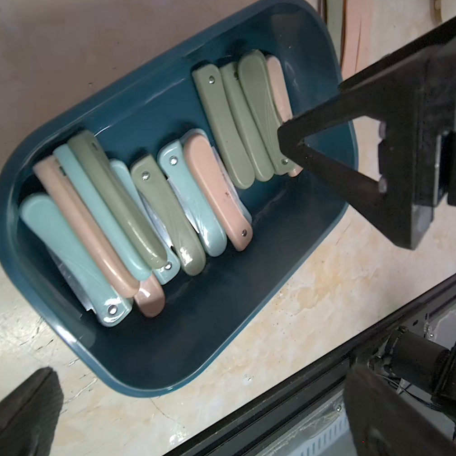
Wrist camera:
how far ahead of the gripper tips is the dark teal storage box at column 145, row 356 along its axis
I need it in centimeters. Number only.
7.5
How far sideways must you move the gripper to be aligned with the dark teal storage box, in centimeters? Number only. Positive means right.
-3.3
